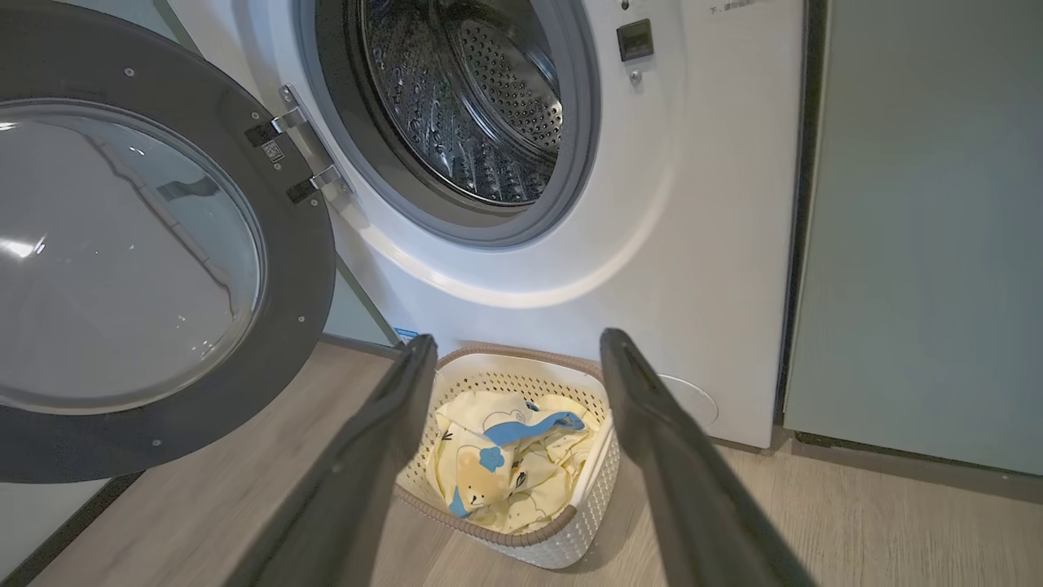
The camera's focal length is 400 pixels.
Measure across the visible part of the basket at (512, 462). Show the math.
Real span ≈ 23.3 cm
Opposite edges: (483, 543), (551, 354)
Apparent span = √((551 − 483)² + (543 − 354)²) = 201 px
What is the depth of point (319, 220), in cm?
49.6
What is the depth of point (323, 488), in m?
0.062
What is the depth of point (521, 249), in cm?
45.3
